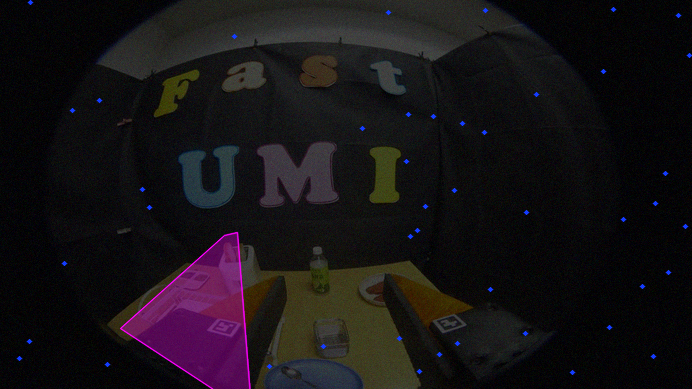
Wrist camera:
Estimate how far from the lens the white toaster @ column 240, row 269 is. Depth: 50.5 cm.
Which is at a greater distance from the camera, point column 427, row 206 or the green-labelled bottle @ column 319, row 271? Point column 427, row 206, by depth.
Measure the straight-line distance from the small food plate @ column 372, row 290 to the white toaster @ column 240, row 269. Around 44.7 cm.
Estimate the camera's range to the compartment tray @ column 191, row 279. About 55.6 cm from the camera.
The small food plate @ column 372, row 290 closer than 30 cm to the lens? Nope
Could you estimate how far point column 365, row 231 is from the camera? Estimated at 91.1 cm.
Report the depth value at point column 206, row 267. Close to 71.6 cm.
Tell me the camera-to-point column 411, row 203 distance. The depth is 96.9 cm.
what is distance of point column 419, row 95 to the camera Roughly 93.8 cm.
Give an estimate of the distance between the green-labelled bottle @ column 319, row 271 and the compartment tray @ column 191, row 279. Around 56.4 cm.
